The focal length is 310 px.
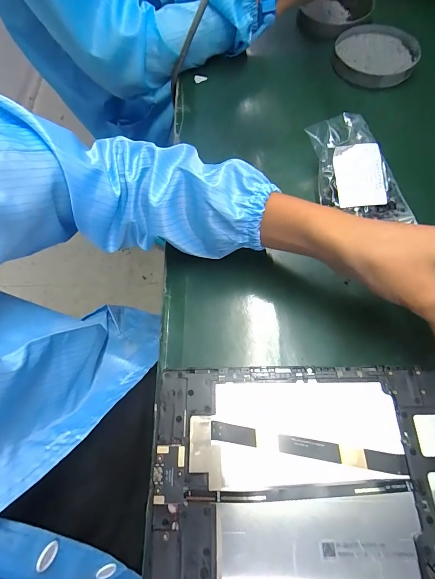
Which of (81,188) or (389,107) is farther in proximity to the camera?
(389,107)

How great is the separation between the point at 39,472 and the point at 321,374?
9.08 inches

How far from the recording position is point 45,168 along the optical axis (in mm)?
226

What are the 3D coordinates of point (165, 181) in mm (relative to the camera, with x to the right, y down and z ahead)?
(-45, -95, 273)

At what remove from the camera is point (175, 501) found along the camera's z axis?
0.217 m

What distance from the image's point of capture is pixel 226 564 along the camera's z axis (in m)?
0.203

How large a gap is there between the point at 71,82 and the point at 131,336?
1.700 feet

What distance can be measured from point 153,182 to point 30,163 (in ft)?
0.297

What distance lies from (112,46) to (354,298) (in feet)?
1.451

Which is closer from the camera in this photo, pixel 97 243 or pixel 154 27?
pixel 97 243

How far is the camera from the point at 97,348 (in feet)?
1.165

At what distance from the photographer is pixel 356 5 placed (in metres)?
0.501

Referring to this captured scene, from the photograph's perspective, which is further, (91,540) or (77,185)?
(91,540)

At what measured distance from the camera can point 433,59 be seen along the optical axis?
553 mm

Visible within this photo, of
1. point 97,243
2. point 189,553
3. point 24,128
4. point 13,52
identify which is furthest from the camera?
point 13,52

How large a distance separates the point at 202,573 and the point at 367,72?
1.868 feet

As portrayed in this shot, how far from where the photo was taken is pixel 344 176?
0.336 m

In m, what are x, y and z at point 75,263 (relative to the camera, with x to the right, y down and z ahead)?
(-0.572, -0.106, 1.253)

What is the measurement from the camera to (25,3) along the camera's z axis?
46.0 centimetres

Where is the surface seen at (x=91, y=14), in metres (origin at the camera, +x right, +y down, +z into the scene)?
(-0.164, -0.358, 0.406)

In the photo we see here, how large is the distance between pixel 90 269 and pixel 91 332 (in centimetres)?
99.9

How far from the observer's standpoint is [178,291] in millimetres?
318

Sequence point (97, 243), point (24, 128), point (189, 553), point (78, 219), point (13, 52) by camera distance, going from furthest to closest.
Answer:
1. point (13, 52)
2. point (97, 243)
3. point (78, 219)
4. point (24, 128)
5. point (189, 553)
